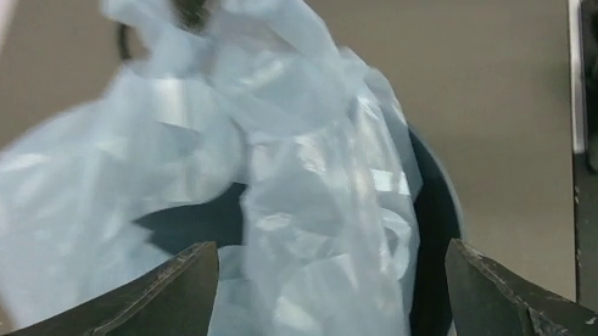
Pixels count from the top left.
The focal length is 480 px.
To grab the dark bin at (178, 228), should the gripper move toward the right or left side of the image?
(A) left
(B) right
(A)
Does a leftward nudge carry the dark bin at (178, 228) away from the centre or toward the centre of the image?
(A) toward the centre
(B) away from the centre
(B)
